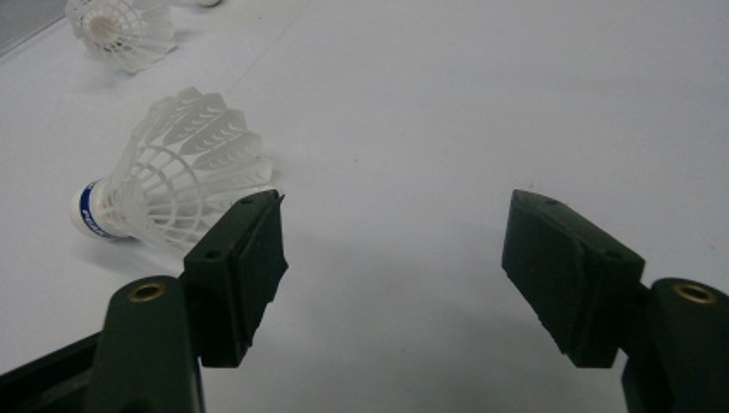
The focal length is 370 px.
Input: Please compare point [485, 159] and point [441, 30] and say which is nearer to the camera.
Output: point [485, 159]
Input: Please compare point [368, 109] and point [425, 186] and say which is nearer to the camera.
Output: point [425, 186]
Input: Please compare point [502, 69] and point [73, 45] and say which is nearer to the camera.
Output: point [502, 69]
Input: Guess how far point [57, 269] is from the lens. I need it in millimeters.
Output: 158 millimeters
Input: Measure point [425, 186] to point [73, 45], straight line. I need it in millimeters.
Output: 331 millimeters
